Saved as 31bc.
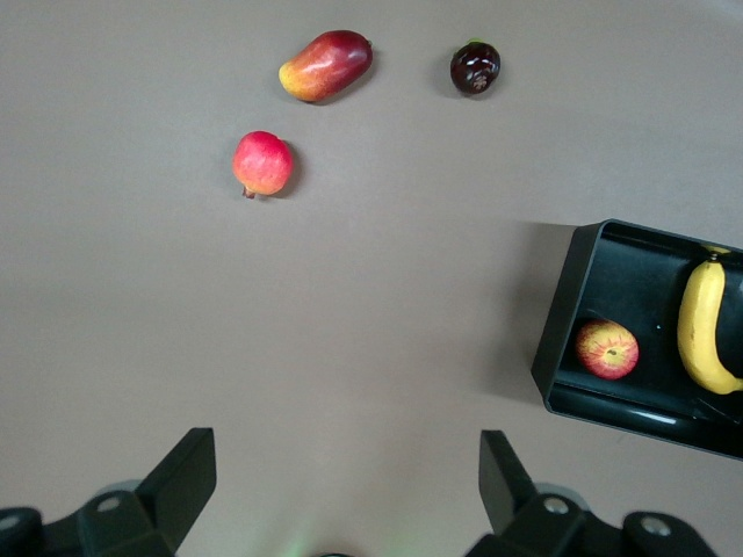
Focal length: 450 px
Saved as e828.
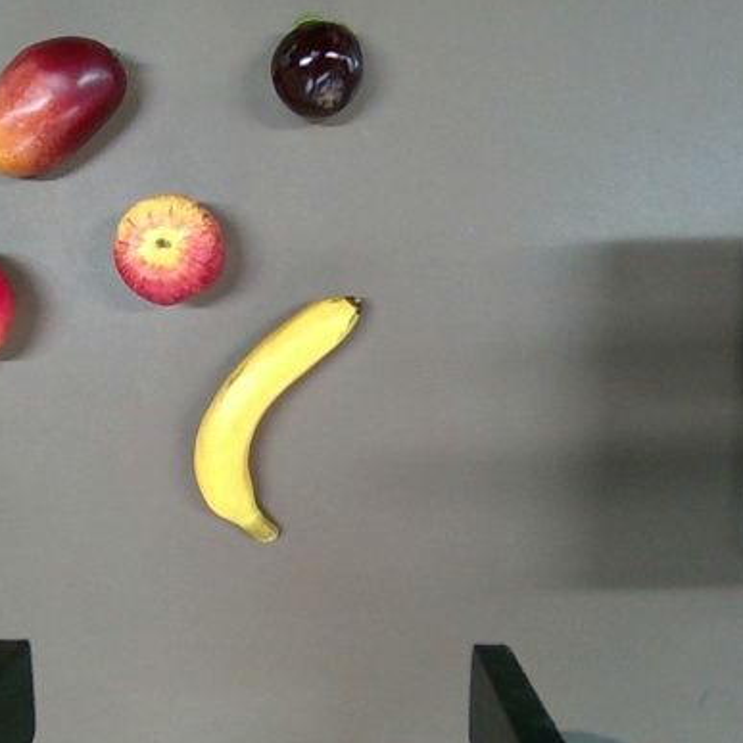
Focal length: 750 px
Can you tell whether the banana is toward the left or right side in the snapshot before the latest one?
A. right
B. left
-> A. right
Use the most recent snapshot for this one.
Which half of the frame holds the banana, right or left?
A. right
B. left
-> B. left
